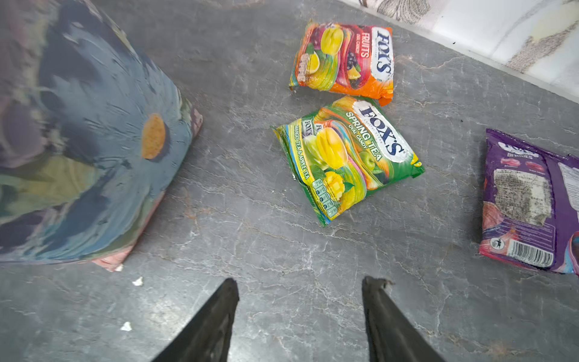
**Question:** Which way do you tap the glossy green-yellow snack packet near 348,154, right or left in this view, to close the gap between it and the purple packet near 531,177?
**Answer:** right

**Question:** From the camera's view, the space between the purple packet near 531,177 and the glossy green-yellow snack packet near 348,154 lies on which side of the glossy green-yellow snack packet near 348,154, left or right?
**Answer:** right

